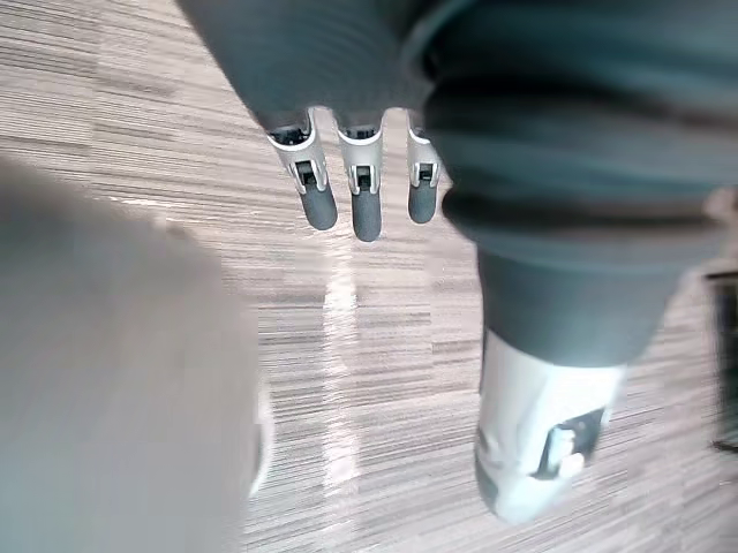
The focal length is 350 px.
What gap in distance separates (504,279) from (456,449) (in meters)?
0.733

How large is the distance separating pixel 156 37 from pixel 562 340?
68.9cm

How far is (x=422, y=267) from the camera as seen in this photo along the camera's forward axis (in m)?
0.700

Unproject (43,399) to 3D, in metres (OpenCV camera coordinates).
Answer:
(-0.104, 0.035, 0.107)

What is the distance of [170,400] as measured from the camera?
6.52 inches

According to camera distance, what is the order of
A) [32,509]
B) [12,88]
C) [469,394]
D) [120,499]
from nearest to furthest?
1. [32,509]
2. [120,499]
3. [12,88]
4. [469,394]

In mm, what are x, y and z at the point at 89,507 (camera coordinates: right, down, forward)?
(-97, 74, 117)

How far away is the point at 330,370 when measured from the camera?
1.970ft

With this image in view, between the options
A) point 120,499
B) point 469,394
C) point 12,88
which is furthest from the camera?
point 469,394

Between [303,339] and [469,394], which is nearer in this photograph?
[303,339]

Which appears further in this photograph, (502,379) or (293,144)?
(293,144)

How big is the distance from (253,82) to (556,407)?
90mm

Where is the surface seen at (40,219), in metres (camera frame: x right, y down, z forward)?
(-0.119, -0.023, 0.123)

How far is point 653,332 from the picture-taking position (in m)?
0.059

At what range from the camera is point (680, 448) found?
3.580ft

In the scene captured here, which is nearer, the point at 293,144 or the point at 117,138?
the point at 293,144

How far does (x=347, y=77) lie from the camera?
69mm

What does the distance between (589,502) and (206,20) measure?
44.98 inches

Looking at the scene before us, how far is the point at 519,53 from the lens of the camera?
0.144 ft

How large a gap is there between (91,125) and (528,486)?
0.630 m

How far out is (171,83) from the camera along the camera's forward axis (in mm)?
520

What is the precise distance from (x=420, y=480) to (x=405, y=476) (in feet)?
0.114

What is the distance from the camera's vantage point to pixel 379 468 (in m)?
0.628
